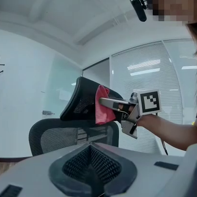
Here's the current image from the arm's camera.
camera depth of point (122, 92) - 127.7 centimeters
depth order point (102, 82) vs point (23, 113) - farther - point (102, 82)
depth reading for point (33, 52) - 102.8 centimeters
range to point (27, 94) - 93.7 centimeters
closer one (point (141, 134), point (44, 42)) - point (141, 134)
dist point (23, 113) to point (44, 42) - 171.4 centimeters
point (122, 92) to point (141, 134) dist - 74.8 centimeters
